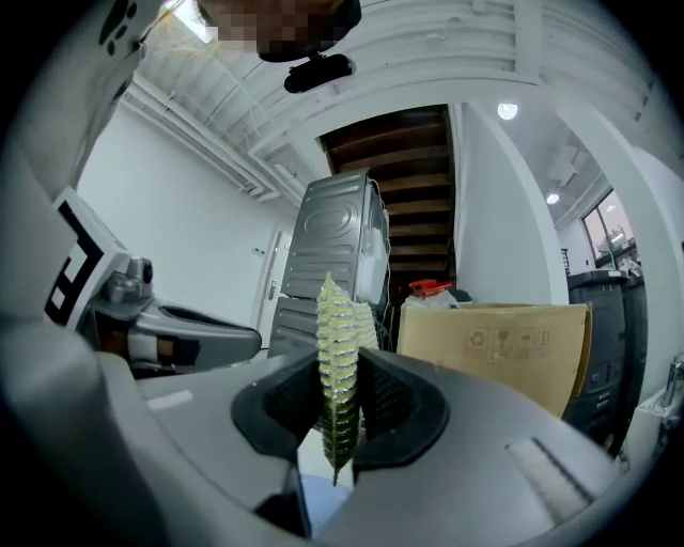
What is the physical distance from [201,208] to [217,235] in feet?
1.26

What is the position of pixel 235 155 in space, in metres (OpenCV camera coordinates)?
(-1.226, -1.253, 1.369)

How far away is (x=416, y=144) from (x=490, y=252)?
117.5 cm

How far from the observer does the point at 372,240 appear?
35.22 inches

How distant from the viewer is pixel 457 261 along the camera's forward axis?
6.130 feet

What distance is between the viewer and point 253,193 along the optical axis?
6.720 ft

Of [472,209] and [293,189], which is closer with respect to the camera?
[472,209]

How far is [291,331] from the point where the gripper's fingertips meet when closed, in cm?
80.4

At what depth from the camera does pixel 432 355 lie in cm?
31.3

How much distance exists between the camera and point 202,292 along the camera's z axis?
59.95 inches

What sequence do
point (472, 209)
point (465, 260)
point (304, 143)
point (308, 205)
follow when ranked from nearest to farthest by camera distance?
point (308, 205) < point (472, 209) < point (304, 143) < point (465, 260)

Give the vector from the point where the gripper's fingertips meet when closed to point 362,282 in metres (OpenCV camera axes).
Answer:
(0.088, 0.017, 0.659)

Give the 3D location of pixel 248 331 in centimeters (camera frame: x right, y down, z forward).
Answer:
(-8.2, 5.4, 11.9)

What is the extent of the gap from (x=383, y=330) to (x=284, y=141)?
1952 mm

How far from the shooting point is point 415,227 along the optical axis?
1.80m

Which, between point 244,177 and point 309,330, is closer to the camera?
point 309,330

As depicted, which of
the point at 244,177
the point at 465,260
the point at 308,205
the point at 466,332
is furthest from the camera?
the point at 244,177

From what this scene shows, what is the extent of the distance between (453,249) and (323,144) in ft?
6.28

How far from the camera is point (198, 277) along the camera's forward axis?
1482 mm

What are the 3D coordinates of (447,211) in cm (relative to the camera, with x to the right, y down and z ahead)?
(107.2, -60.5, 149.6)

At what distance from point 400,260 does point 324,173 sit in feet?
4.95

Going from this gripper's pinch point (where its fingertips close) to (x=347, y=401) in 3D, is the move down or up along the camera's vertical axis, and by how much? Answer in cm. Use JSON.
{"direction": "down", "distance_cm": 2.3}

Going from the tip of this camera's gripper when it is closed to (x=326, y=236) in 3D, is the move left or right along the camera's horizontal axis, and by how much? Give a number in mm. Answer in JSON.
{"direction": "left", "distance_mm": 101}

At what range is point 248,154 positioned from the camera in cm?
153.6

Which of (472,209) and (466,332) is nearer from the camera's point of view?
(466,332)

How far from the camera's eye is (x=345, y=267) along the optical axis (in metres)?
0.78

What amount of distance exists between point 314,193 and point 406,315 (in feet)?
3.20
